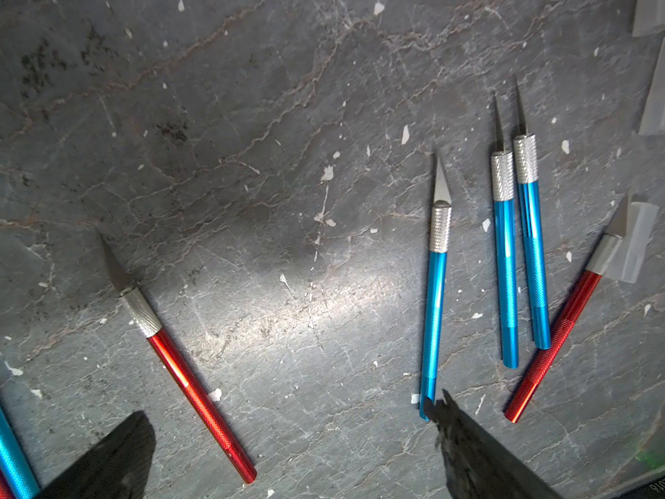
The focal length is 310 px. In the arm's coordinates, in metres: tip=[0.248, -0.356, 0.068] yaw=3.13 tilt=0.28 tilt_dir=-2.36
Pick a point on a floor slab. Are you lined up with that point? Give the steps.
Floor slab: pixel (315, 301)
Where the gripper would land: (275, 341)
Offset right in the picture ≈ 0.020 m
Offset up in the picture ≈ 0.018 m
Picture right, in the arm's axes = (cos(yaw), sin(yaw)) = (cos(3.13), sin(3.13)) = (-1.000, 0.012)
Picture up, in the arm's axes = (-sin(yaw), cos(yaw)) = (-0.012, -1.000)
Move = offset right * picture right + offset up * picture up = 0.020 * (-1.000, 0.012) + 0.018 * (-0.012, -1.000) = (-0.020, -0.018) m
New position = tip + move = (0.248, -0.356) + (-0.020, -0.018) = (0.228, -0.374) m
Distance to move = sqrt((-0.020)^2 + (-0.018)^2) = 0.027 m
Lined up (within 0.02 m)? 0.027 >= 0.02, so no
